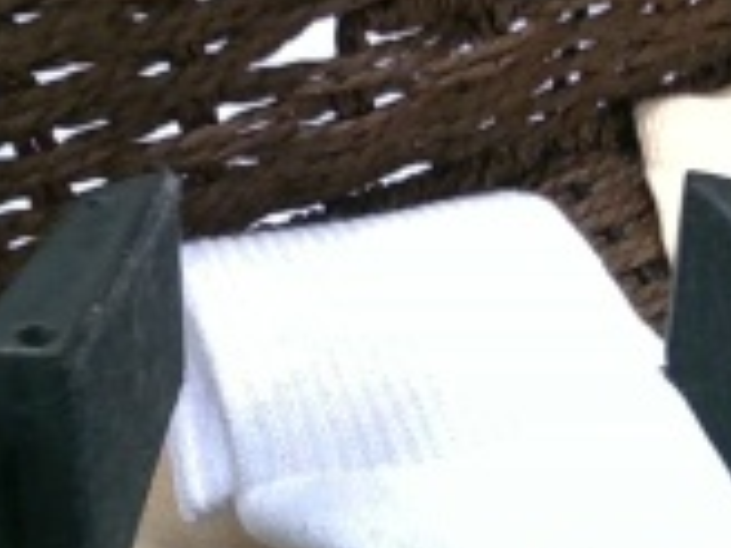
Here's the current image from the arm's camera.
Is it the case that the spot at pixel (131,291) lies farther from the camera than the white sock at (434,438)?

no

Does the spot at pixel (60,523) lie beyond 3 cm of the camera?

yes

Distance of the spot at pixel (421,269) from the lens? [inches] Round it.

6 in

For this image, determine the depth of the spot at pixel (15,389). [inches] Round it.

3 in

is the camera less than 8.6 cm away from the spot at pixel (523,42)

no

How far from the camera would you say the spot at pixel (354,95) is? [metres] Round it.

0.17 m

